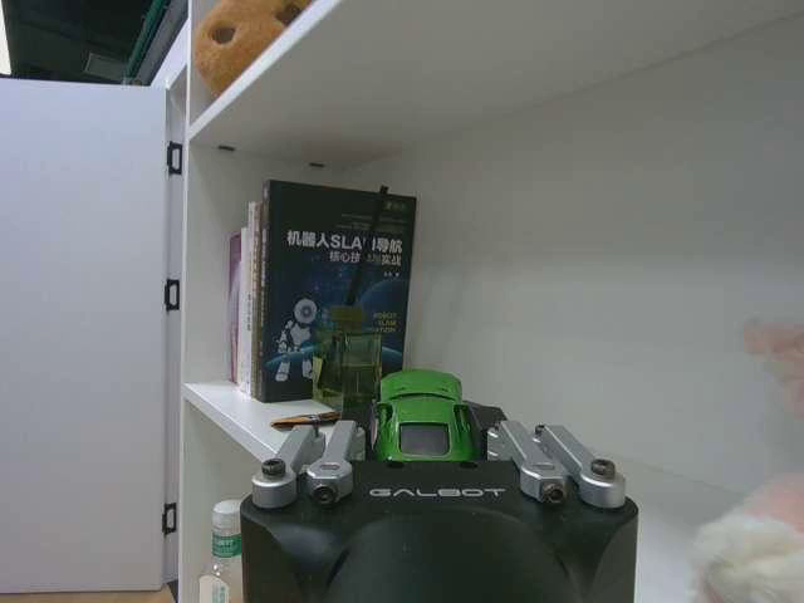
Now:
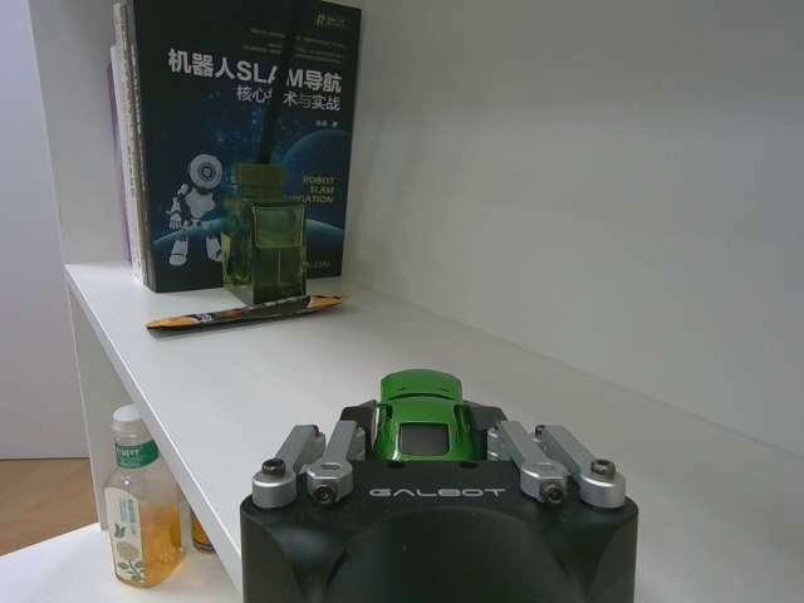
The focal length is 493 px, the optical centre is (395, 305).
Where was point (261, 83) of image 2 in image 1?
[346, 249]
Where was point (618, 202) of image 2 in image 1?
[607, 326]
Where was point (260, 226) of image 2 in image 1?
[347, 350]
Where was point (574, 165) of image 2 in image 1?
[574, 302]
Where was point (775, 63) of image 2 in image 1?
[685, 241]
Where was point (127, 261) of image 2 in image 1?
[231, 382]
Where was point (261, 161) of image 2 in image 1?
[349, 303]
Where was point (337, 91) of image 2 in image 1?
[399, 251]
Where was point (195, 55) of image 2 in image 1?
[304, 233]
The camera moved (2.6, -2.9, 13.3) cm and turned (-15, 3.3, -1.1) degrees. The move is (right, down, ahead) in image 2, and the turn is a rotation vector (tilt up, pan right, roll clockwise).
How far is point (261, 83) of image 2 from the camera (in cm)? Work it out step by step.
In image 1: (346, 249)
Lens distortion: small
Without the rotation = (346, 249) rotated by (15, -3.3, 1.1) degrees = (315, 109)
Parallax in x = 315 − 261 = 54 px
Pixels from centre = 315 − 395 = -80 px
Depth = (focal length × move right − pixels from centre × move ahead) ÷ parallax = (493 × 2.6 − (-80) × 13.3) ÷ 54 = (1281.8 − (-1064)) ÷ 54 = 2345.8 ÷ 54 = 43.4 cm
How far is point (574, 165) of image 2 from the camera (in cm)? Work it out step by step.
In image 1: (574, 302)
Lens distortion: small
Without the rotation = (574, 302) rotated by (15, -3.3, 1.1) degrees = (549, 174)
Parallax in x = 549 − 574 = -25 px
Pixels from centre = 549 − 395 = 154 px
Depth = (focal length × move right − pixels from centre × move ahead) ÷ parallax = (493 × 2.6 − 154 × 13.3) ÷ (-25) = (1281.8 − 2048.2) ÷ (-25) = -766.4 ÷ (-25) = 30.7 cm
